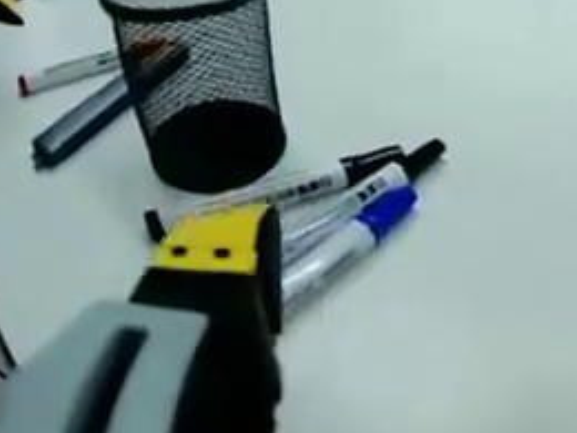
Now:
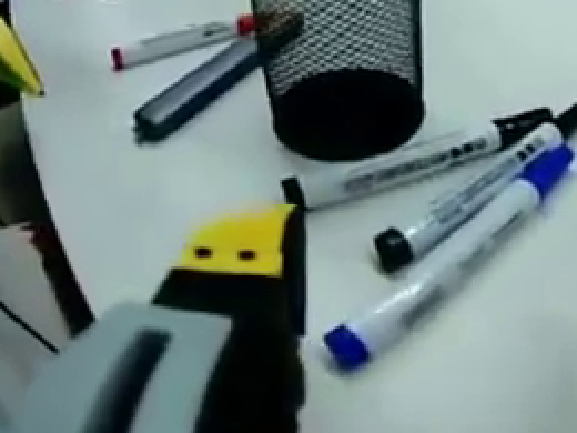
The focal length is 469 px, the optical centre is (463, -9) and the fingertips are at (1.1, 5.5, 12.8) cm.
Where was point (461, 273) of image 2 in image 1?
[290, 309]
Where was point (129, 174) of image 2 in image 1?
[31, 198]
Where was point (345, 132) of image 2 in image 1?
[211, 164]
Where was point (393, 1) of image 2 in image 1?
[245, 43]
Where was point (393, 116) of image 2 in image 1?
[255, 149]
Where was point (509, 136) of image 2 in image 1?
[356, 174]
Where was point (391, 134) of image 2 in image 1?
[252, 166]
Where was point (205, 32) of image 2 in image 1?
[99, 60]
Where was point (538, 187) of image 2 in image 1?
[373, 228]
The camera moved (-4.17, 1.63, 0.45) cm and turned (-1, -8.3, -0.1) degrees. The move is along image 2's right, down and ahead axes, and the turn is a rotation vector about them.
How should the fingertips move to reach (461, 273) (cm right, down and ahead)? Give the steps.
Match in image 1: (290, 309)
Lens distortion: too large to triangulate
Depth by eye ≈ 14.0 cm
Right of the camera ≈ -0.1 cm
Down from the camera ≈ 9.7 cm
Offset = (right, down, depth) - fingertips = (-0.1, 9.7, 14.0) - (1.1, 5.5, 12.8) = (-1.2, 4.2, 1.2) cm
Between the fingers? no
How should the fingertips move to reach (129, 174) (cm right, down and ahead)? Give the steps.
Match in image 1: (31, 198)
Lens distortion: too large to triangulate
Depth by eye ≈ 17.0 cm
Right of the camera ≈ -16.1 cm
Down from the camera ≈ 8.8 cm
Offset = (right, down, depth) - fingertips = (-16.1, 8.8, 17.0) - (1.1, 5.5, 12.8) = (-17.2, 3.3, 4.2) cm
Between the fingers? no
